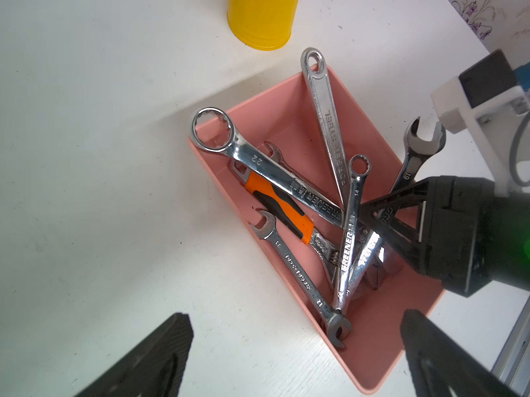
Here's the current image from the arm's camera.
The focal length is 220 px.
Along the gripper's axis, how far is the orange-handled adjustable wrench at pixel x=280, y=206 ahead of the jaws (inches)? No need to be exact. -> Around 6 inches to go.
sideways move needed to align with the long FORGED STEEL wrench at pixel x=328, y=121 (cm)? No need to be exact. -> 3 centimeters to the right to line up with the long FORGED STEEL wrench at pixel x=328, y=121.
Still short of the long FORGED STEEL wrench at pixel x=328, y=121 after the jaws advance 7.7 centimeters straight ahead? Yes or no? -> Yes
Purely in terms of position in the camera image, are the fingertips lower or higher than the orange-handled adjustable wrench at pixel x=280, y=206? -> In the camera image, the fingertips appear lower than the orange-handled adjustable wrench at pixel x=280, y=206.
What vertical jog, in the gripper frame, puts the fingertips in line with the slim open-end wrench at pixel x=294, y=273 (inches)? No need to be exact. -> For the arm to point straight at the slim open-end wrench at pixel x=294, y=273, its up/down shift in the gripper's own frame is 4 inches down.
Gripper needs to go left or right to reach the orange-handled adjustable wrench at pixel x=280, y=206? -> Left, that's it.
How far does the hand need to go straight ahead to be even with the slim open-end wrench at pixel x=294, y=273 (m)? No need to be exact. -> 0.12 meters from the fingertips.
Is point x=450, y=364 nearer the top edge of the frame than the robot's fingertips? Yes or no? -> No.
